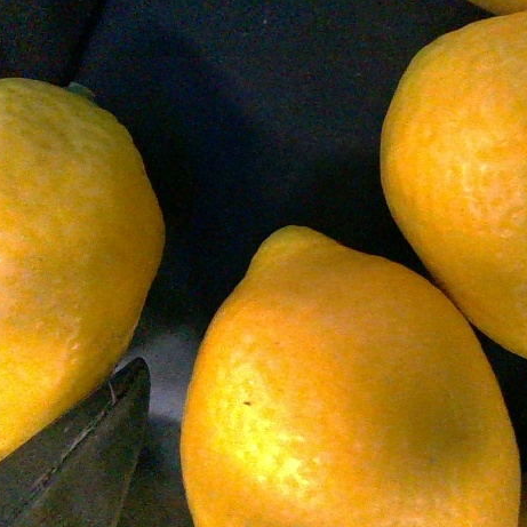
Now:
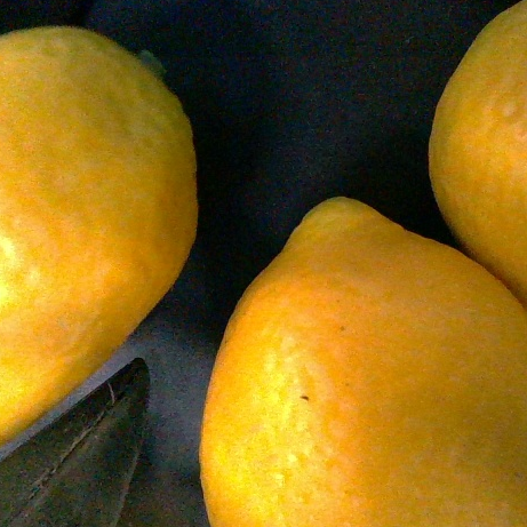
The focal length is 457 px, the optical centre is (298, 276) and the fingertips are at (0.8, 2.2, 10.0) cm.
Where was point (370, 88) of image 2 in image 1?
[331, 115]
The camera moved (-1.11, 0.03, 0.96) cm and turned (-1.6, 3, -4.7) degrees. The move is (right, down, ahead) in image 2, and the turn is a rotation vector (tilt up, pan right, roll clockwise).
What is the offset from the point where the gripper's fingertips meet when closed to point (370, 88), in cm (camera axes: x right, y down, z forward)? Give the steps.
In image 1: (331, 115)
Lens distortion: small
With the camera's turn undone = (331, 115) rotated by (1.6, -3, 4.7) degrees = (321, 103)
Parallax in x = 321 - 370 = -49 px
Pixels from centre = 321 - 298 = 23 px
Depth = (focal length * move right - pixels from centre * move ahead) / parallax = (457 * (-1.11) - 23 * 0.96) / (-49) = (-507.27 - 22.08) / (-49) = -529.35 / (-49) = 10.8 cm
Right of the camera = (x - centre x) * depth / focal length = (370 - 298) * 10.8 / 457 = 1.7 cm
Down from the camera = (y - centre y) * depth / focal length = (88 - 276) * 10.8 / 457 = -4.4 cm
From the fingertips = (right, down, depth) - fingertips = (1.7, -4.4, 10.8) - (0.8, 2.2, 10.0) = (0.9, -6.6, 0.8) cm
Is that point where the fingertips would close? no
